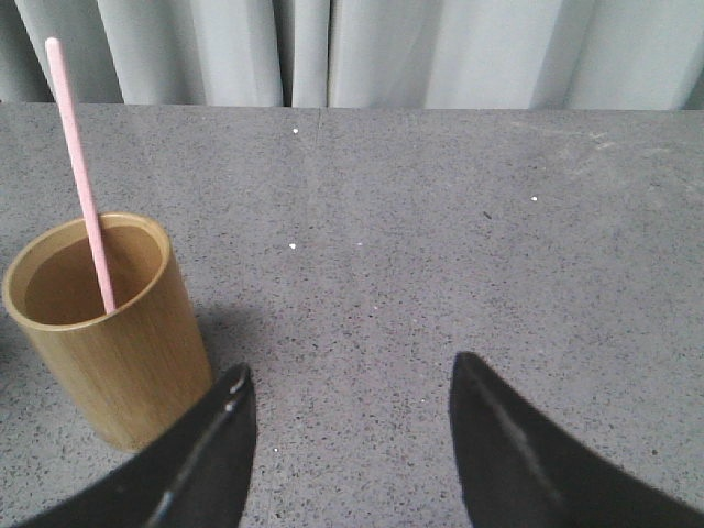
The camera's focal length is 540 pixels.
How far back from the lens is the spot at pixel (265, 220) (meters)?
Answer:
Approx. 0.493m.
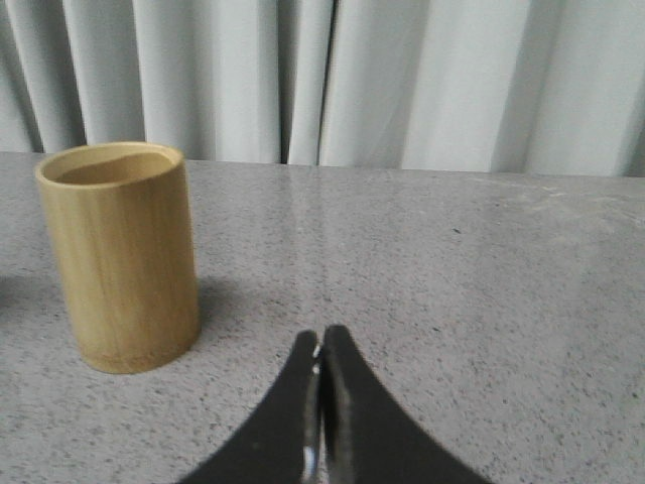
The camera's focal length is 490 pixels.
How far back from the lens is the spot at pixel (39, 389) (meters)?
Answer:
Approx. 0.301m.
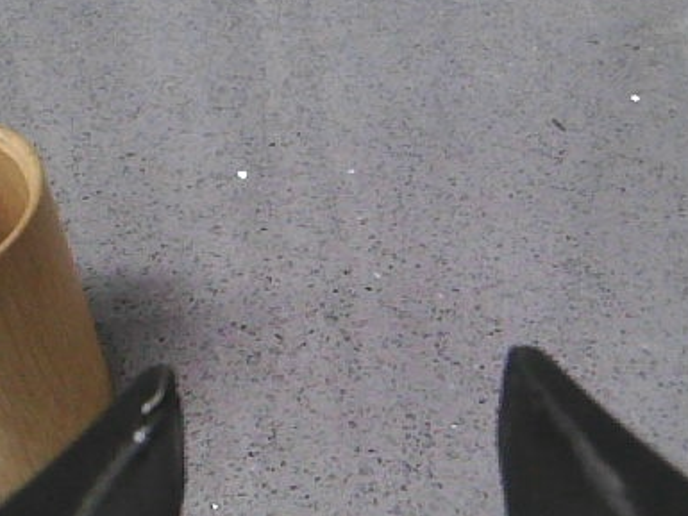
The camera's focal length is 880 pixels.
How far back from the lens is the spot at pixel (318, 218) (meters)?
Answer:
Approx. 0.446m.
